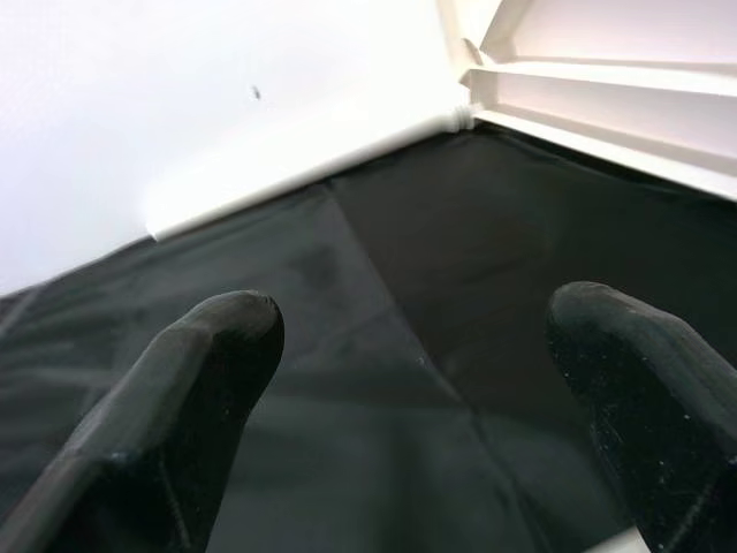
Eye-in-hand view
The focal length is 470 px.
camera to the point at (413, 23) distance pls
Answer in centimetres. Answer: 56.5 cm
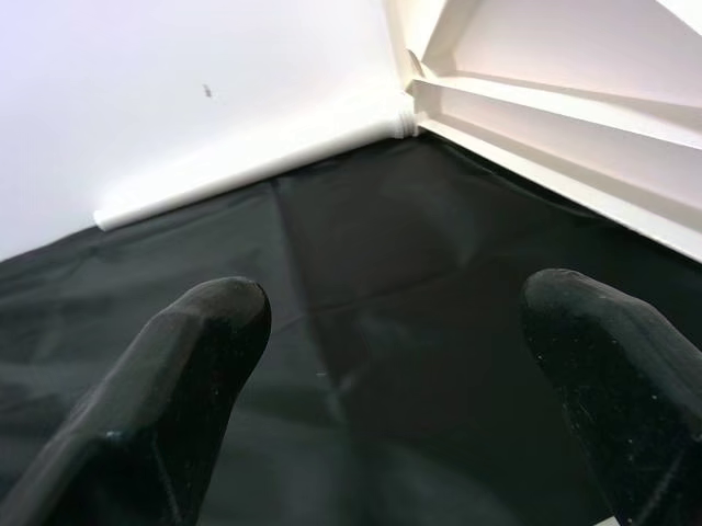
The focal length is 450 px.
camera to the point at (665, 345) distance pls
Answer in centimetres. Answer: 6.3 cm
